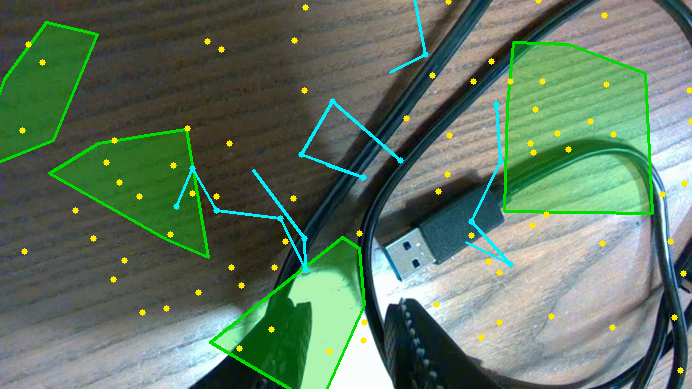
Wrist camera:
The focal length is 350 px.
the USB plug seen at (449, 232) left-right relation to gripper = Right.
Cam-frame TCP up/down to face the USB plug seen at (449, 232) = Up.
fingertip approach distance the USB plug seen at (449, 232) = 2.3 centimetres.
